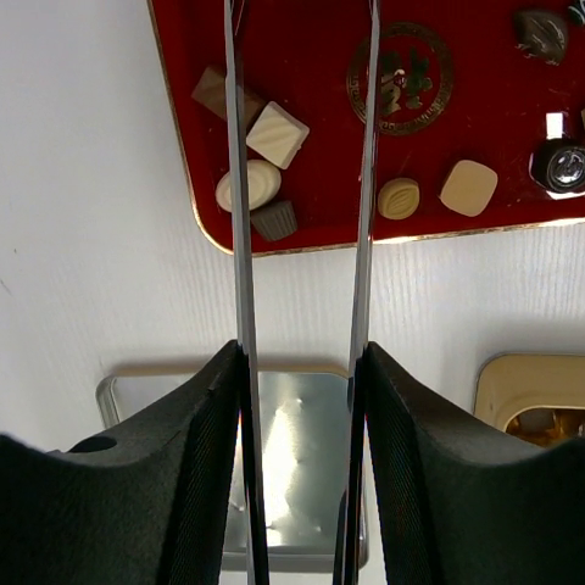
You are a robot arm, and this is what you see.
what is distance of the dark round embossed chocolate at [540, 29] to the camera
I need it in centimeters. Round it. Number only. 23
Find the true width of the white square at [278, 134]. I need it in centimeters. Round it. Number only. 3
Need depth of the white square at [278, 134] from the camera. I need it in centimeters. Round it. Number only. 25
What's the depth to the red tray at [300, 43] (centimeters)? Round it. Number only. 25
